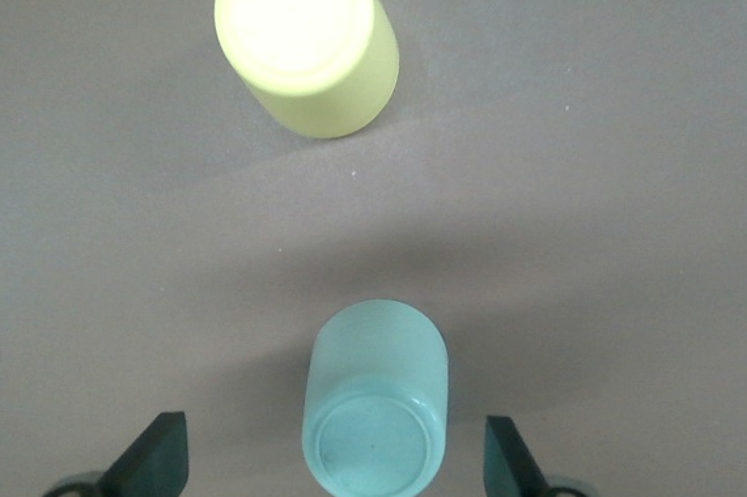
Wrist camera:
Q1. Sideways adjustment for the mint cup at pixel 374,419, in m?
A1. 0.011 m right to line up with the mint cup at pixel 374,419.

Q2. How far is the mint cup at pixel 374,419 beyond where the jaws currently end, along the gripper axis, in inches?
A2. Roughly 1.0 in.

